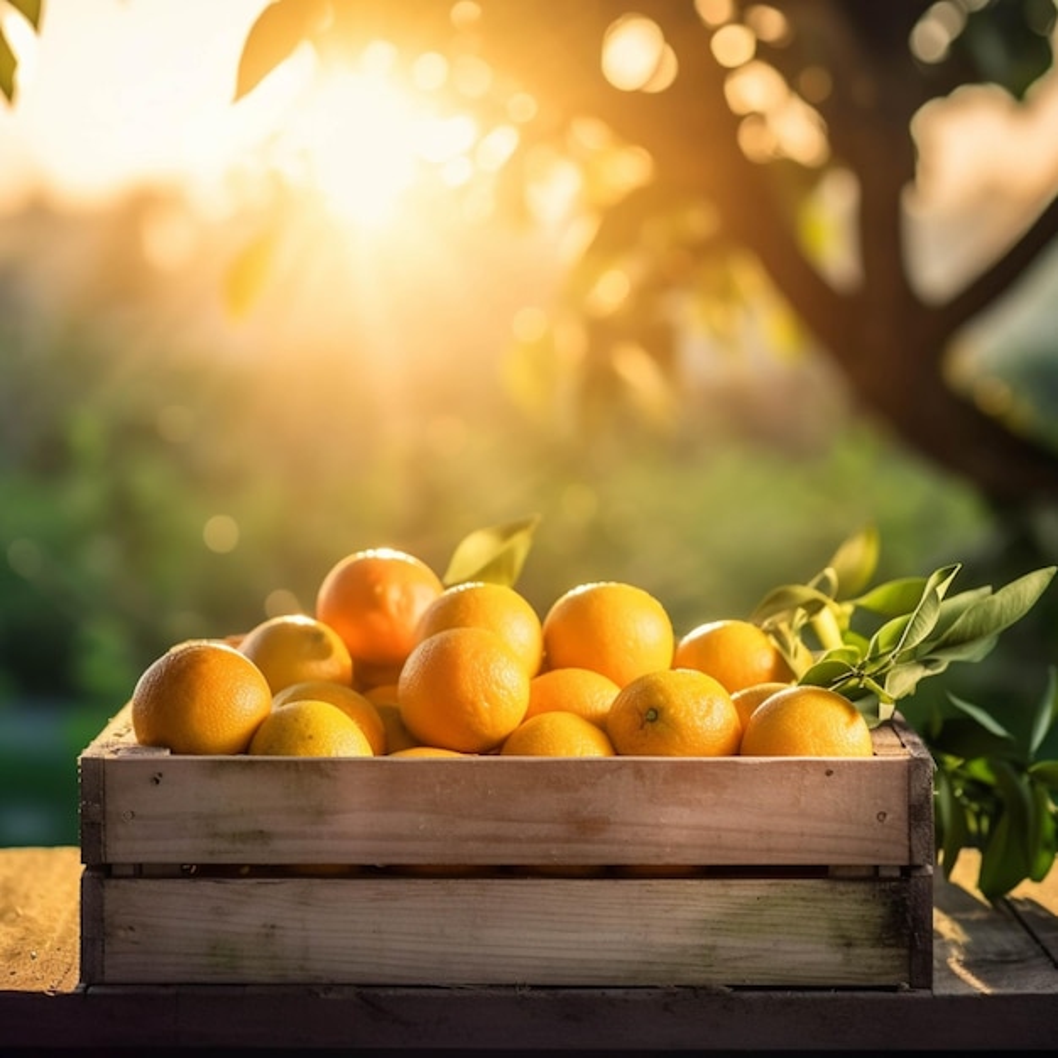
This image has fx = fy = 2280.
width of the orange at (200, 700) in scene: 0.08 m
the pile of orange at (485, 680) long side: 0.42 m
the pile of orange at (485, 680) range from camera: 1.31 m
